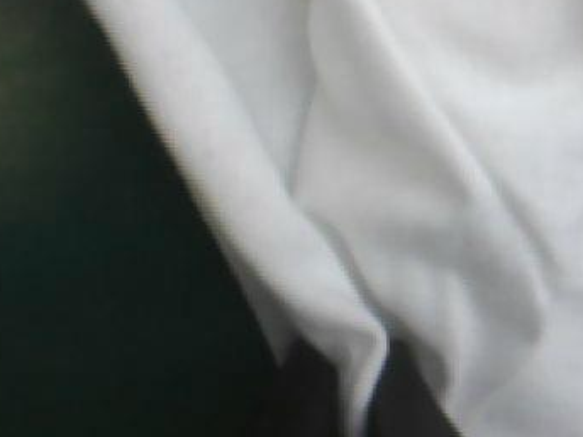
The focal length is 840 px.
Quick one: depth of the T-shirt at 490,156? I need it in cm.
About 10.8 cm.

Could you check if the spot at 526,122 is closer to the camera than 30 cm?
Yes.

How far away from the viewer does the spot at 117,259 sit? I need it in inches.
About 4.4 in.

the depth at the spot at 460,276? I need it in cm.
About 11.2 cm.

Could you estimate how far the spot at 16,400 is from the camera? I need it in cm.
About 11.8 cm.

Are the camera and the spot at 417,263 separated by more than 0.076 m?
Yes.

